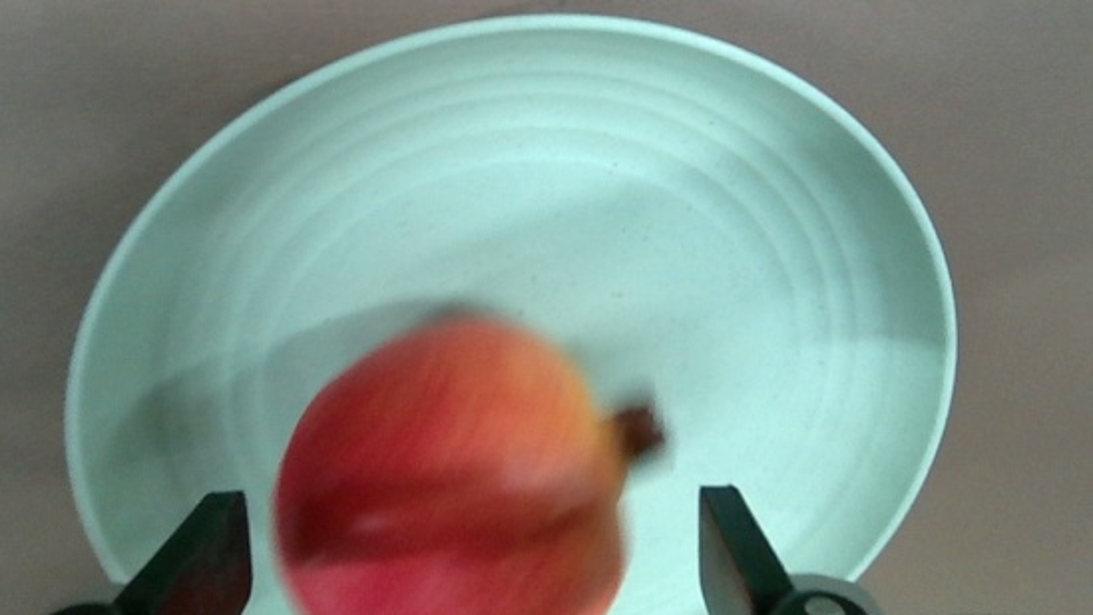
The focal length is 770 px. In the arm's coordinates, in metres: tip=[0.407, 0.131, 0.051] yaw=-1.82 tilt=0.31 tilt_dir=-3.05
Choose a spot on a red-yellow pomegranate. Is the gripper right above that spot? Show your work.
Red-yellow pomegranate: pixel (458, 498)
Going straight down, the gripper lands at: (475, 506)
Gap right in the image ≈ -0.003 m
Gap up in the image ≈ 0.009 m
Image right, in the arm's axes = (cos(yaw), sin(yaw)) = (cos(-1.82), sin(-1.82)) = (-0.247, -0.969)
Image up, in the arm's axes = (-sin(yaw), cos(yaw)) = (0.969, -0.247)
Move = gap right × image right + gap up × image up = -0.003 × (-0.247, -0.969) + 0.009 × (0.969, -0.247) = (0.009, 0.001) m
New position = tip + move = (0.407, 0.131) + (0.009, 0.001) = (0.416, 0.132) m
Distance to move = √(0.009² + 0.001²) = 0.009 m
Lined up (within 0.02 m)? 0.009 < 0.02, so yes
